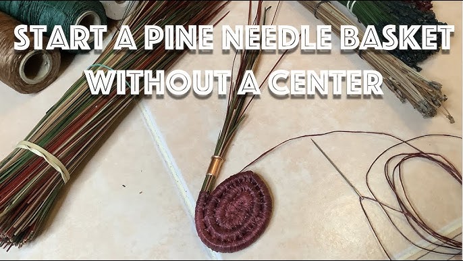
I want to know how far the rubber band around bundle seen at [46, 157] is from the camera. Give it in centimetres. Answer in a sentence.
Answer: The depth of the rubber band around bundle seen at [46, 157] is 40.5 cm.
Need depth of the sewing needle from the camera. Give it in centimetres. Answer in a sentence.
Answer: The camera sees the sewing needle at a depth of 41.3 cm.
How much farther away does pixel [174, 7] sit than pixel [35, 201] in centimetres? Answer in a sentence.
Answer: Behind pixel [35, 201], at a greater camera distance, sits pixel [174, 7], by 7.5 cm.
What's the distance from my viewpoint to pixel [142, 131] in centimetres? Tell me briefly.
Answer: Pixel [142, 131] has a depth from the camera of 44.0 cm.
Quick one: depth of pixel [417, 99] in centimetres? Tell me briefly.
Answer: The picture puts pixel [417, 99] at a depth of 41.4 cm.
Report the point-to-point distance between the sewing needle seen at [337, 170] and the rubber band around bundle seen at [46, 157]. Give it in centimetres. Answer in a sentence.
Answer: Measured point to point, the sewing needle seen at [337, 170] and the rubber band around bundle seen at [46, 157] are 18.3 cm apart.
